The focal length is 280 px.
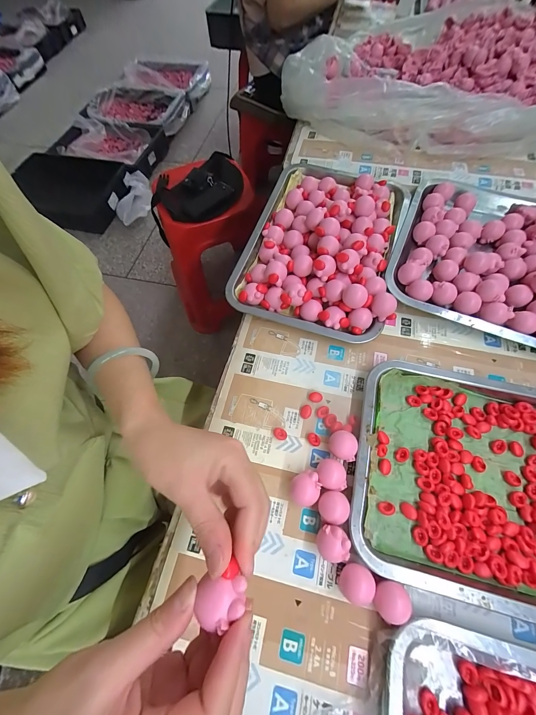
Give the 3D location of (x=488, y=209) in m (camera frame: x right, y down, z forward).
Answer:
(0.360, -0.242, 0.465)

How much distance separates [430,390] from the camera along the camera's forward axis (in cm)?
32.7

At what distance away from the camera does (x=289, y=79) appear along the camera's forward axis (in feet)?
1.890

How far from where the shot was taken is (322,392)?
34.2cm

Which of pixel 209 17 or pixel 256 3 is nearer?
pixel 256 3

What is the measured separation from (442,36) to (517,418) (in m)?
0.999

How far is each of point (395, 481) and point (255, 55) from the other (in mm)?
1484

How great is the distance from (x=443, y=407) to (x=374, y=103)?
51.8cm

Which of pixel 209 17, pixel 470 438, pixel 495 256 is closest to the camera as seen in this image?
pixel 470 438

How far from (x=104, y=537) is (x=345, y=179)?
604 millimetres

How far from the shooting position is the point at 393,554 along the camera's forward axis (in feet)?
0.874

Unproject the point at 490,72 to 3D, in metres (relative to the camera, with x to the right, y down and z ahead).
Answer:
(0.437, -0.559, 0.557)

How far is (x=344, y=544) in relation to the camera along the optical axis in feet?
0.818

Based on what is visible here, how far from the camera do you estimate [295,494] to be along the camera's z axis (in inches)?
10.94

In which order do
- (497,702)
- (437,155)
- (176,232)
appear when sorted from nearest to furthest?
(497,702), (437,155), (176,232)

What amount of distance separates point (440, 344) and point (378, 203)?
23.7cm

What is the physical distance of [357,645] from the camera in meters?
0.243

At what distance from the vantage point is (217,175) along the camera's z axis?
93.4cm

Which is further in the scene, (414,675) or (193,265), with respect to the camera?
(193,265)

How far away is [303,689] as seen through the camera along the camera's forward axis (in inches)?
9.15

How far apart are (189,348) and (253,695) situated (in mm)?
1129

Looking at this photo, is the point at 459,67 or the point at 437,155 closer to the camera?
the point at 437,155

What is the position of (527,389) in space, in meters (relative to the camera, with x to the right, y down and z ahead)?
(0.287, 0.036, 0.315)
